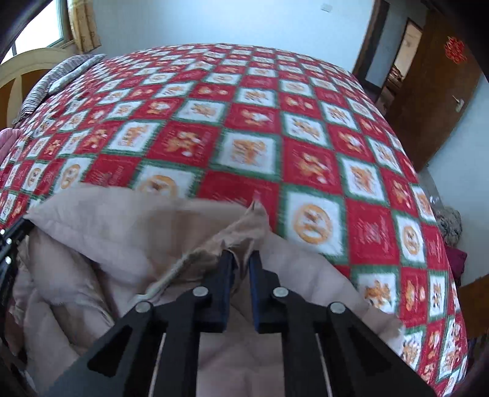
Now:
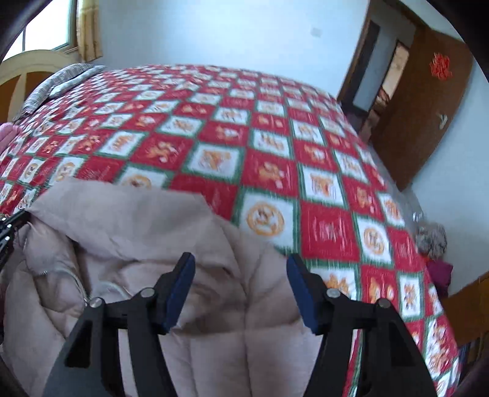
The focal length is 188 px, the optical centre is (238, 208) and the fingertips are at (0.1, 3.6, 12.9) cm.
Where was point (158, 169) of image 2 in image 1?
[182, 165]
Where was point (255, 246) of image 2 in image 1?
[311, 263]
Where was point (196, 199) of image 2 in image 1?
[247, 212]
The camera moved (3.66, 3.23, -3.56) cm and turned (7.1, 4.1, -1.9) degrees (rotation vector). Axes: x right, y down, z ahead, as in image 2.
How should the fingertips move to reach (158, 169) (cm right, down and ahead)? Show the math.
In image 1: (182, 165)
Lens distortion: too large to triangulate
Estimated depth ≈ 27.2 cm
Right of the camera ≈ -12.7 cm
Down from the camera ≈ -6.3 cm
From the fingertips = (right, down, depth) − fingertips = (-12.7, -6.3, 27.2) − (0.1, 3.6, 12.9) = (-12.8, -9.9, 14.3) cm
If I closed now, would that point be between the fingertips? no
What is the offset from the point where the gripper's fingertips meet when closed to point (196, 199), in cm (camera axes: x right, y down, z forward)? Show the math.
In image 1: (247, 212)
Lens distortion: small
Corrected for the turn = (247, 212) rotated by (-7.1, -4.1, 1.9) degrees = (233, 236)
Shift in x = 233 − 196 = 37 px
Pixels from centre = 233 − 238 = -5 px
Depth = (focal length × move right − pixels from centre × move ahead) ÷ shift = (188 × 3.66 − (-5) × (-3.56)) ÷ 37 = (688.08 − 17.8) ÷ 37 = 670.28 ÷ 37 = 18.1 cm
Right of the camera ≈ -4.2 cm
Down from the camera ≈ -0.9 cm
From the fingertips = (right, down, depth) − fingertips = (-4.2, -0.9, 18.1) − (0.1, 3.6, 12.9) = (-4.3, -4.5, 5.2) cm
If I closed now, would that point be between the fingertips? no
